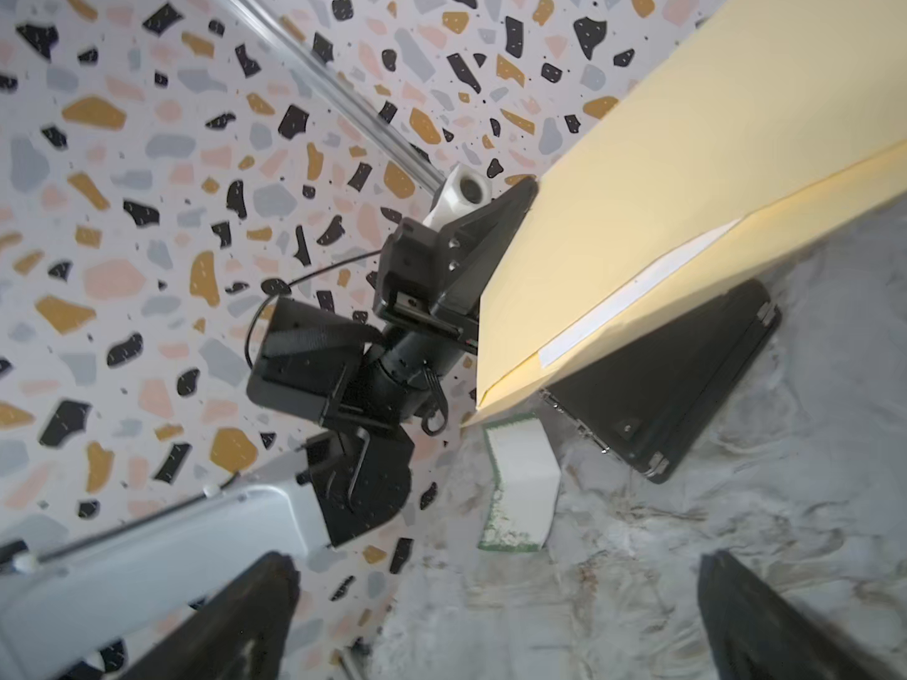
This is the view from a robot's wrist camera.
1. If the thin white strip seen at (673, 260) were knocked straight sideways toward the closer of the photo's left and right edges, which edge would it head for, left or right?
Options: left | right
right
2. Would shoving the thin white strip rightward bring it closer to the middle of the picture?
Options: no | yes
no
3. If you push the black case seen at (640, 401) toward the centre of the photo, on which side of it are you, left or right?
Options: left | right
right
